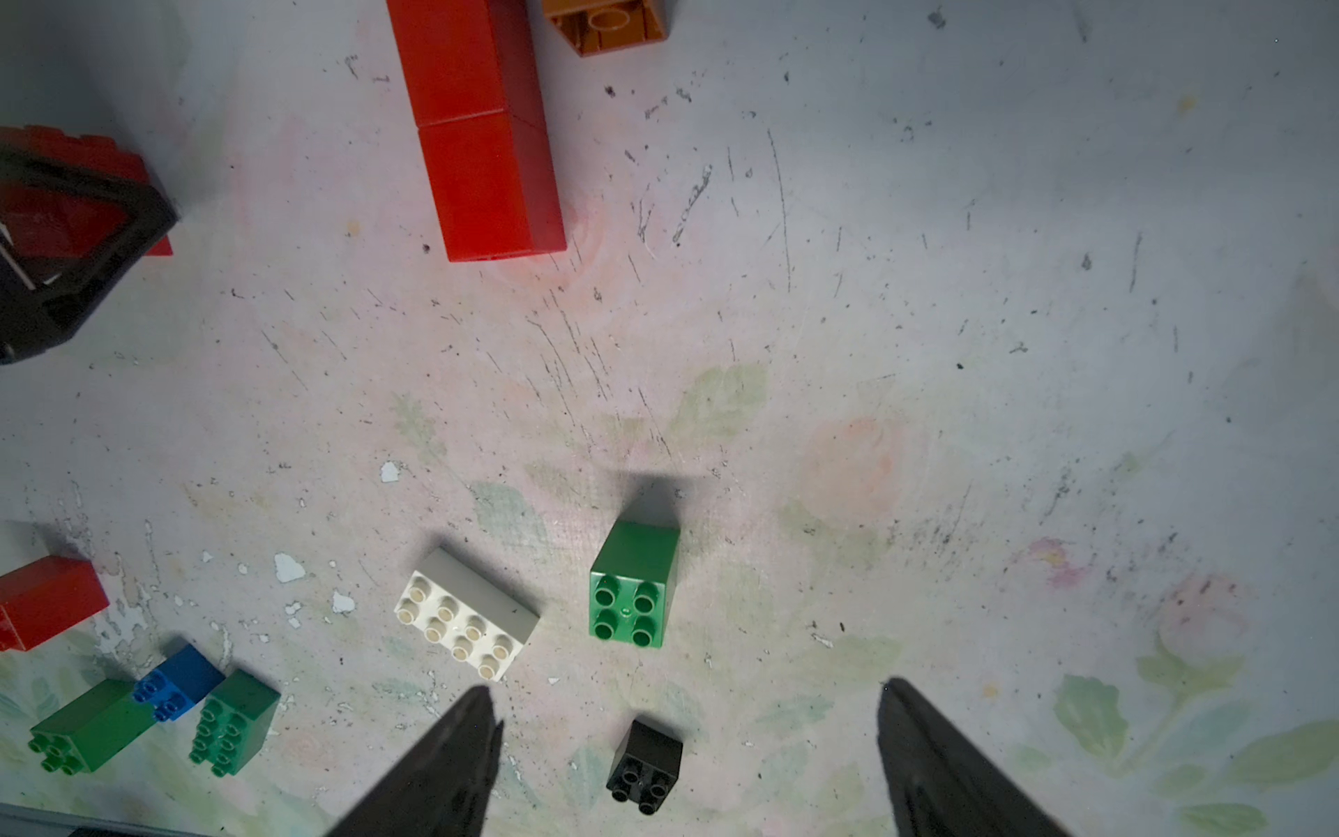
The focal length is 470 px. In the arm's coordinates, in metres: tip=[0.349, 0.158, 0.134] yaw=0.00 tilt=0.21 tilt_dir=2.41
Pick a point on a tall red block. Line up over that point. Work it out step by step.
Tall red block: pixel (467, 50)
Where the gripper would land: (722, 462)
Gap right in the image ~ -0.082 m
Gap up in the image ~ 0.136 m
Image right, in the arm's axes = (cos(yaw), sin(yaw)) = (cos(0.00), sin(0.00)) = (1.000, 0.000)
Image up, in the arm's axes = (-sin(yaw), cos(yaw)) = (0.000, 1.000)
Move = gap right * image right + gap up * image up = -0.082 * (1.000, 0.000) + 0.136 * (0.000, 1.000) = (-0.082, 0.136) m
Target = tip + move = (0.349, 0.158) + (-0.082, 0.136) = (0.267, 0.294) m
Distance to move = sqrt((-0.082)**2 + 0.136**2) = 0.159 m
Lined up already (within 0.02 m)? 0.159 >= 0.02, so no
